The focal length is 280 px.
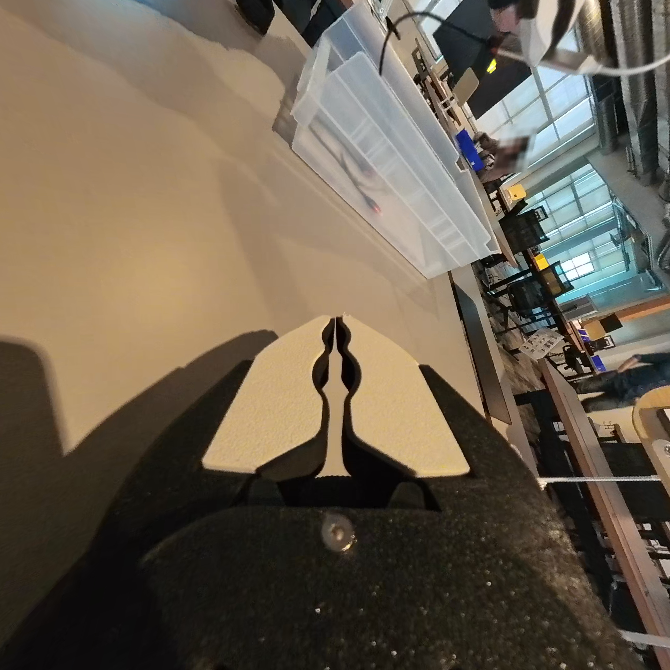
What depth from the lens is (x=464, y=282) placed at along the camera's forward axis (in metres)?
0.598

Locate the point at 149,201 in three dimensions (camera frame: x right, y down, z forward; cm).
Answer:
(-10.5, -7.5, 15.9)

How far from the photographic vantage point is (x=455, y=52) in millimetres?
4523

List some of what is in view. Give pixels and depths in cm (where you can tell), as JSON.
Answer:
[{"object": "black cable", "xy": [390, 31]}, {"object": "beige table", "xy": [145, 217], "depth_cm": 15.4}]

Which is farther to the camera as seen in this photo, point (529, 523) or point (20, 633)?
point (20, 633)

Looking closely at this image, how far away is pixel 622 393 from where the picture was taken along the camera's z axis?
10.338 ft

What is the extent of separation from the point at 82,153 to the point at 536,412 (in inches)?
71.65

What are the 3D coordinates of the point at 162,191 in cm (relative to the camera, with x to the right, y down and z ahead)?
(-10.2, -8.5, 16.7)

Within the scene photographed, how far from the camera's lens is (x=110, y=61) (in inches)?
6.90

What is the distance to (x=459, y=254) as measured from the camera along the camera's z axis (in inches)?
14.99

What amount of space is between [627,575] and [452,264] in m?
1.461

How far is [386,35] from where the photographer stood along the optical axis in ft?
1.194

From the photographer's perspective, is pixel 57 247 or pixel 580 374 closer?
pixel 57 247

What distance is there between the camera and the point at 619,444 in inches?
79.29

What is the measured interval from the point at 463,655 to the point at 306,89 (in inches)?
14.16

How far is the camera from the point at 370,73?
0.747 ft

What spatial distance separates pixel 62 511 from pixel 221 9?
45.4cm

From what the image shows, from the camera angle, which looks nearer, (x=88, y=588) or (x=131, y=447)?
(x=88, y=588)
